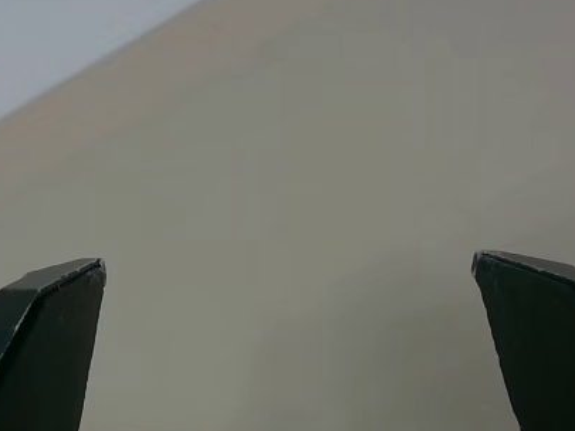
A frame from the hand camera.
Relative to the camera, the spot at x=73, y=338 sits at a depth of 8 centimetres.
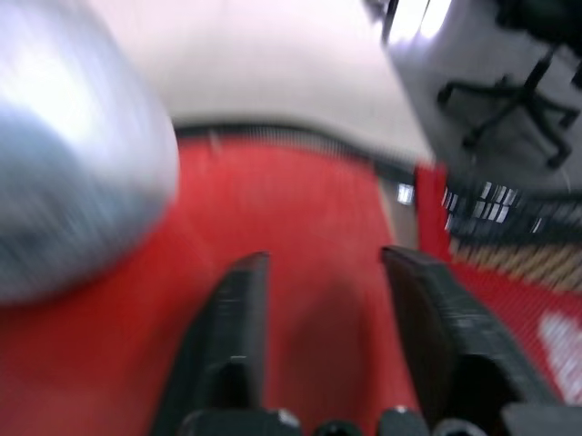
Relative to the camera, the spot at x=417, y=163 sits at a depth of 15 centimetres.
